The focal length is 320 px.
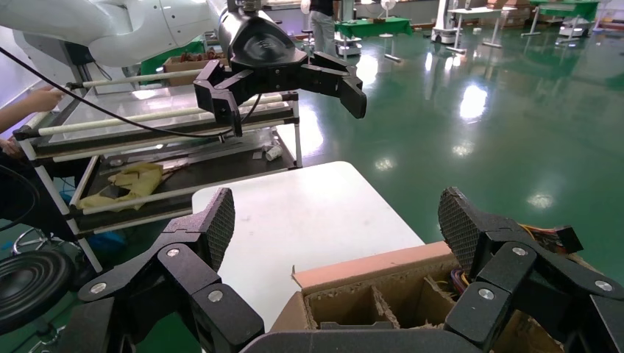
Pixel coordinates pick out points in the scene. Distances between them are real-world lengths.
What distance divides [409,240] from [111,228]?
1730 mm

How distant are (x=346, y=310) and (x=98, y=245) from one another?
2.088 metres

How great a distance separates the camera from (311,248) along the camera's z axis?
2.752ft

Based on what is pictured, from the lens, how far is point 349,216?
3.087 ft

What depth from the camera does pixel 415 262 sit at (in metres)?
0.460

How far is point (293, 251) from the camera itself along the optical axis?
2.726 ft

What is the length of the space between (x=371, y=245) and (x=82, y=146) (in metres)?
1.478

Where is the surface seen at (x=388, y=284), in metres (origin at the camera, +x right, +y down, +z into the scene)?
(0.105, 0.147, 0.450)

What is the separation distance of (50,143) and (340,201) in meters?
1.401

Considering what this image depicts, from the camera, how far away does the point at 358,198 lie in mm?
1014

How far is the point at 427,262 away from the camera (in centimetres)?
46.3

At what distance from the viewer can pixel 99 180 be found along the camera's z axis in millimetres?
2207

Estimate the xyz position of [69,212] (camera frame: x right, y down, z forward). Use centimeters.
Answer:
(-130.8, 17.3, 170.2)

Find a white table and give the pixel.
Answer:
(309, 213)

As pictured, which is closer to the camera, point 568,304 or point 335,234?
point 568,304

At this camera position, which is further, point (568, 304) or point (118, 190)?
point (118, 190)

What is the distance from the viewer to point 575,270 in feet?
0.302

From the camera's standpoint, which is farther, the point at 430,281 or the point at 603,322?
the point at 430,281

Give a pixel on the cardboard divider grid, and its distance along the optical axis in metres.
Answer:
(369, 268), 0.455 metres
